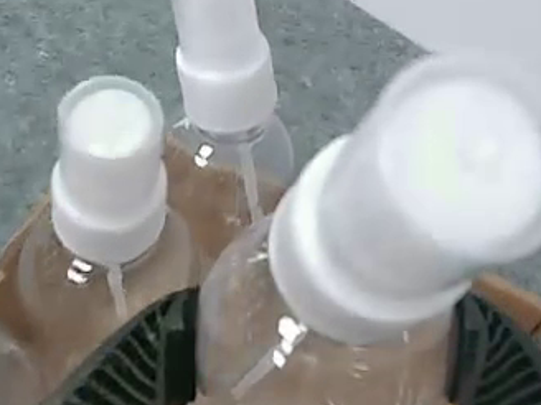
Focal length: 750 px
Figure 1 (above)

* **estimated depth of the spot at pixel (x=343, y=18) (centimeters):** 39.4
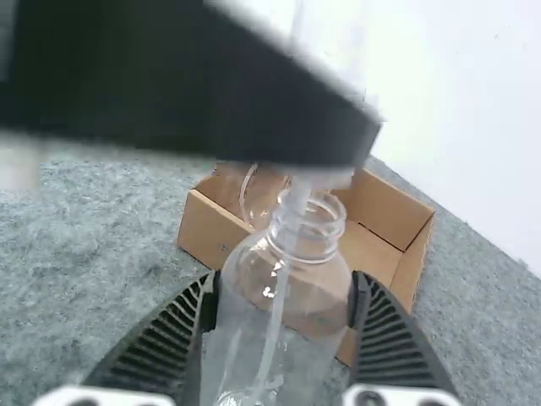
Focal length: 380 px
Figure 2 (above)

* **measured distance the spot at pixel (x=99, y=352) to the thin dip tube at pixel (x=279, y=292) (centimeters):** 13.4
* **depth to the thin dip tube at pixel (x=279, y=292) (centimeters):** 11.5
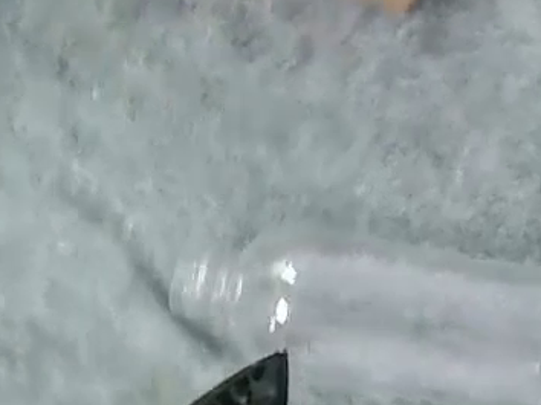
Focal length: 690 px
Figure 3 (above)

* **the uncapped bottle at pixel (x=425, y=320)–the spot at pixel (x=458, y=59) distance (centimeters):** 7.6
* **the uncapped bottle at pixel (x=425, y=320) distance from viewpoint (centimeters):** 19.3
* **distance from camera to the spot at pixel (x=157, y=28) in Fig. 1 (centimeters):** 35.5
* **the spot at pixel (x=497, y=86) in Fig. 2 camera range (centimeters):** 36.2
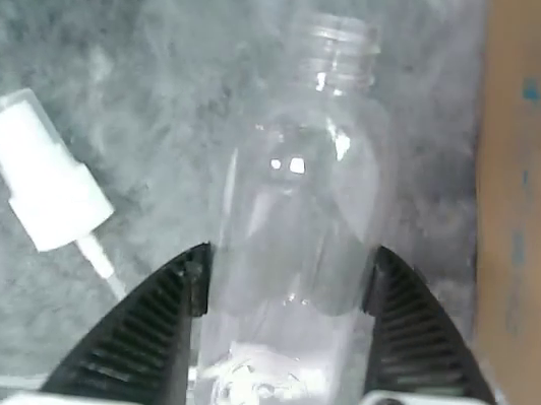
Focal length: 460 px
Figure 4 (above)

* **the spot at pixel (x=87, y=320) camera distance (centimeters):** 17.3
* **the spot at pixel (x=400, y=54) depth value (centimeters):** 14.5
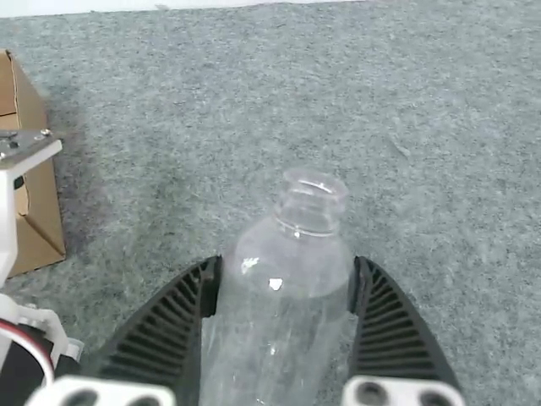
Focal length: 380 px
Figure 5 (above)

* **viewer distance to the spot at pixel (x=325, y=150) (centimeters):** 27.4
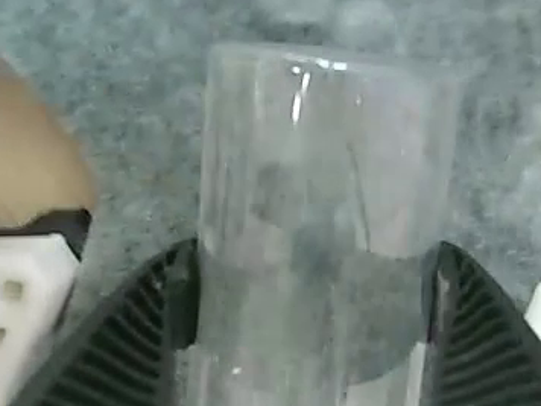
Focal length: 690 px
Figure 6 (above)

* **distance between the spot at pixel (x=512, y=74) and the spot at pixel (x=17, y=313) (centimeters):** 11.8
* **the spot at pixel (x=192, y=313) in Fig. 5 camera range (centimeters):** 10.4
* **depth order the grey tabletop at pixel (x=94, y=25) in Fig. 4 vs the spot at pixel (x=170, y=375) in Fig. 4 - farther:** grey tabletop at pixel (x=94, y=25) in Fig. 4
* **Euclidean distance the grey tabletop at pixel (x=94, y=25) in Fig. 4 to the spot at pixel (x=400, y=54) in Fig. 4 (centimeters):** 9.4
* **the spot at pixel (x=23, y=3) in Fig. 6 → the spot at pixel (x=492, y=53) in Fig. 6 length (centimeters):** 10.6
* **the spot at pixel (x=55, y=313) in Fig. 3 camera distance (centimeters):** 20.3
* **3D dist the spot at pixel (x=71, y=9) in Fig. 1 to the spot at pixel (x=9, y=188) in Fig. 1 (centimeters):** 10.2
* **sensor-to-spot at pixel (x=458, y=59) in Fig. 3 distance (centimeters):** 20.0
